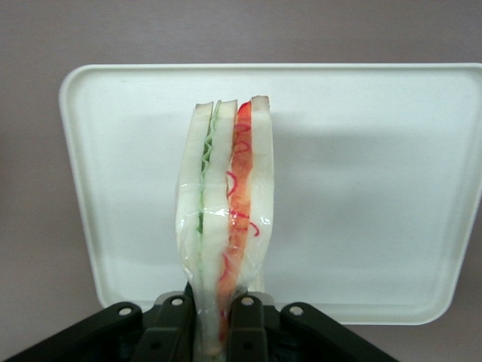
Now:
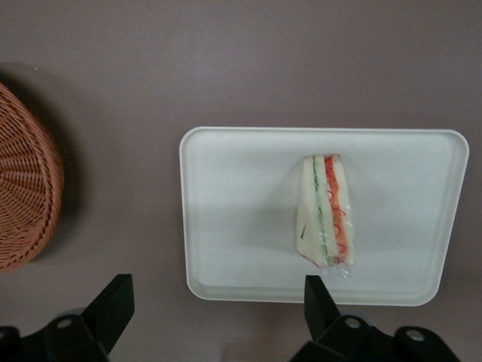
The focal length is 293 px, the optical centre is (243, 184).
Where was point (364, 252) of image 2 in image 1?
[347, 251]
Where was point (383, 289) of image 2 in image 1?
[374, 303]
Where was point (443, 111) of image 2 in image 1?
[468, 32]
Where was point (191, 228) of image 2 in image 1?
[98, 221]
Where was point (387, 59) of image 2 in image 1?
out of view
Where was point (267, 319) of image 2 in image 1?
hidden
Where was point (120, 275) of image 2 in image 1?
on the gripper
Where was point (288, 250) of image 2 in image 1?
hidden
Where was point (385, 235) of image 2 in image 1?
[376, 227]
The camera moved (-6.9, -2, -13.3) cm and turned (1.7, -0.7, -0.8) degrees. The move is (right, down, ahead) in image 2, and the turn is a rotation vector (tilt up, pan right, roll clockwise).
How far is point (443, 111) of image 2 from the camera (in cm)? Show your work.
In image 1: (468, 32)
Lens distortion: small
With the camera's turn undone = (468, 32) rotated by (-1.7, 0.7, 0.8) degrees = (472, 45)
Shift in y = 45 - 111 = -66 px
Pixels from centre = 45 - 184 = -139 px
Depth = (focal length * move down - pixels from centre * move ahead) / shift = (293 * (-2) - (-139) * (-13.3)) / (-66) = (-586 - 1848.7) / (-66) = -2434.7 / (-66) = 36.9 cm
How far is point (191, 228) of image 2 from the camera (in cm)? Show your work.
In image 1: (98, 221)
Lens distortion: small
With the camera's turn undone = (98, 221) rotated by (-1.7, 0.7, 0.8) degrees = (101, 228)
Shift in x = 101 - 191 = -90 px
Pixels from centre = 101 - 243 = -142 px
Depth = (focal length * move right - pixels from centre * move ahead) / shift = (293 * (-6.9) - (-142) * (-13.3)) / (-90) = (-2021.7 - 1888.6) / (-90) = -3910.3 / (-90) = 43.4 cm
